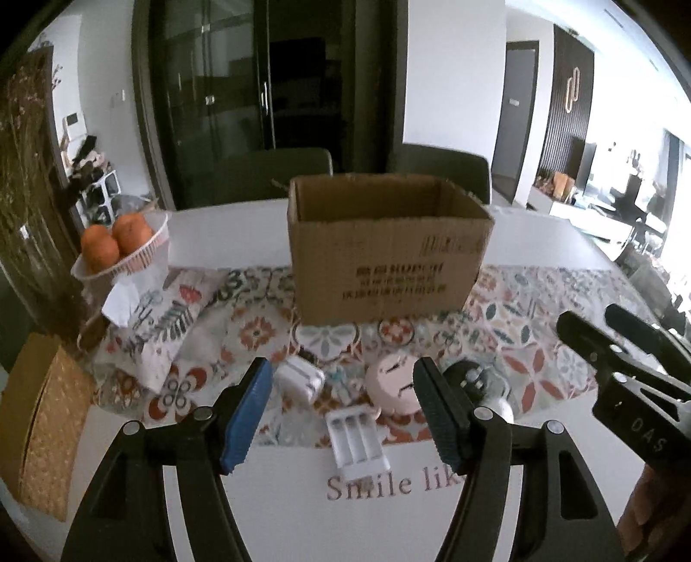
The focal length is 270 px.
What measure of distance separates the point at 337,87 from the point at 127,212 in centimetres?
150.7

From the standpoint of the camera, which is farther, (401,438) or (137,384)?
(137,384)

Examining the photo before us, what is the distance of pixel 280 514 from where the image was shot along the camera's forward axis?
179mm

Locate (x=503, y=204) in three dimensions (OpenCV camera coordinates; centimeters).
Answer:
(183.3, -102.0, 251.0)

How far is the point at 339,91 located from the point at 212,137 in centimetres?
80.5

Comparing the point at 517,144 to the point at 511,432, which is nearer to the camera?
the point at 511,432

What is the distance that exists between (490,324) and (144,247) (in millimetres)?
591

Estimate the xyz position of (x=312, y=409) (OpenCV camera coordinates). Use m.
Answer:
(-0.032, 0.123, 0.263)

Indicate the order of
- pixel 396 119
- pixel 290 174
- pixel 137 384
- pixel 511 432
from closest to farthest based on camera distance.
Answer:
pixel 511 432 < pixel 137 384 < pixel 290 174 < pixel 396 119

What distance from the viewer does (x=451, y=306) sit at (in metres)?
0.343

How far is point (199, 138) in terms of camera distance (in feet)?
4.106

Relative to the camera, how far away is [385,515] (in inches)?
7.05

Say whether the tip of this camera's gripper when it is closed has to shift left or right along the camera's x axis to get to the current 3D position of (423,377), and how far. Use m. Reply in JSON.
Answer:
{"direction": "right", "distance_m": 0.033}

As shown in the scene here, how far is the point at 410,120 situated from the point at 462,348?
4.346 ft

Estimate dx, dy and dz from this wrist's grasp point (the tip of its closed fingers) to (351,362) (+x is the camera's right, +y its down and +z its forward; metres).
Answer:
(0.011, 0.046, 0.176)

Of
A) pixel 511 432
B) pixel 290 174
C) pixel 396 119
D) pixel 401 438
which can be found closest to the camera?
pixel 511 432

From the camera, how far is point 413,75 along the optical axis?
986 mm

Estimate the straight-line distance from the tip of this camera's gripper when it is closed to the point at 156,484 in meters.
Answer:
0.101

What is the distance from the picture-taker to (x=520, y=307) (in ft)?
1.205

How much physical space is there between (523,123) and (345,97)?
2600 mm

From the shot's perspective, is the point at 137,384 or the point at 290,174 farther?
the point at 290,174

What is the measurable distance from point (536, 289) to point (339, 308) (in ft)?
1.223

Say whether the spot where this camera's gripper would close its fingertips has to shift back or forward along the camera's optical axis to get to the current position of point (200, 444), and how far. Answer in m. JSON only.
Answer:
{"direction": "back", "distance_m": 0.072}

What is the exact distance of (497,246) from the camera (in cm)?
49.9

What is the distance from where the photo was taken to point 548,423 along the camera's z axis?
0.061m

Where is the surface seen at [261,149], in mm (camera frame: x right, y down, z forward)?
(-478, -857, 1356)

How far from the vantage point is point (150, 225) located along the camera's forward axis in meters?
0.487
